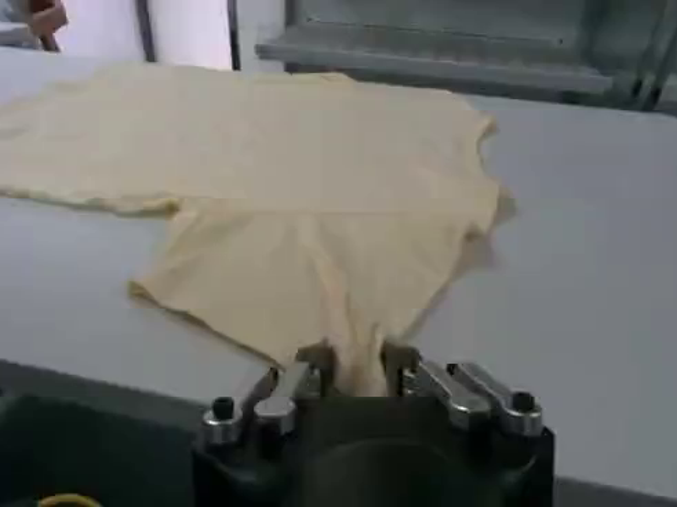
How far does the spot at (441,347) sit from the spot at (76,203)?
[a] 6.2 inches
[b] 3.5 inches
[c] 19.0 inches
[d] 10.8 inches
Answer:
d
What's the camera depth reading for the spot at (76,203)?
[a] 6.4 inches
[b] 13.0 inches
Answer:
b
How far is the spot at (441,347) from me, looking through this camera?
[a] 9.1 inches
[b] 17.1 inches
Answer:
a
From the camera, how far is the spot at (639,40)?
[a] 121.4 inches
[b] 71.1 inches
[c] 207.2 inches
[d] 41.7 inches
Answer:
d
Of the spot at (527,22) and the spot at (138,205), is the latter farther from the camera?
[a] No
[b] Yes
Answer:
a
